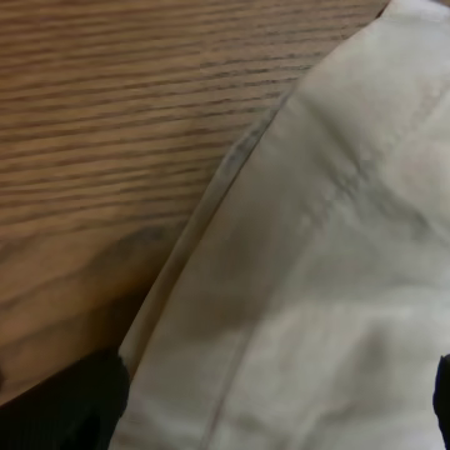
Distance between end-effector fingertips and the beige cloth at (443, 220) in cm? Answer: 8.5 cm
